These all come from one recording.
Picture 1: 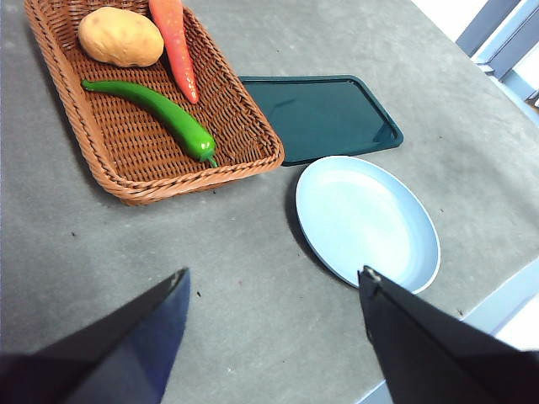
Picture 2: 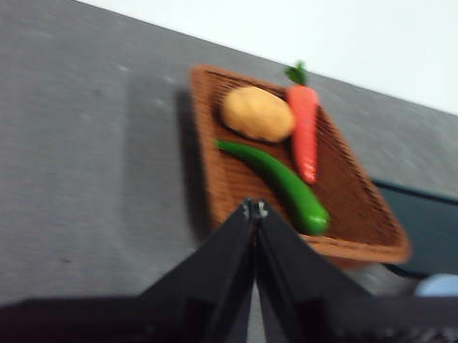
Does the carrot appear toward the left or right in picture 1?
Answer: left
